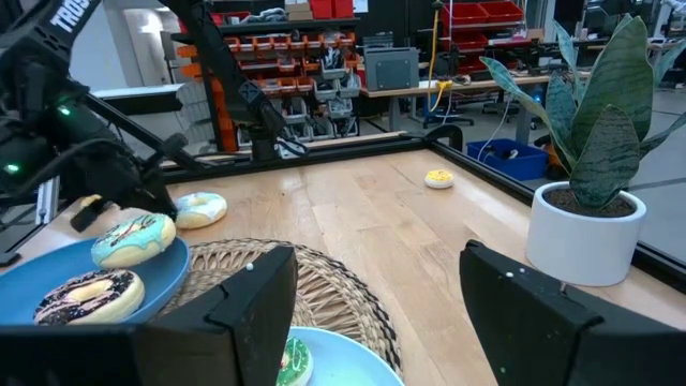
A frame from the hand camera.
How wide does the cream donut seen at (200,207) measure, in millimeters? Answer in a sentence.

For the cream donut seen at (200,207), the width is 67 mm.

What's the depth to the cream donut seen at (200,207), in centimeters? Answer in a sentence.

The cream donut seen at (200,207) appears at a camera distance of 51.8 cm.

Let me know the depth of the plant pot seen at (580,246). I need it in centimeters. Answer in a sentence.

Measured from the camera, the plant pot seen at (580,246) is 32.8 cm away.

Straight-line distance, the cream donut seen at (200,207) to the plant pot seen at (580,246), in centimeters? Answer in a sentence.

The distance from the cream donut seen at (200,207) to the plant pot seen at (580,246) is 48.1 cm.

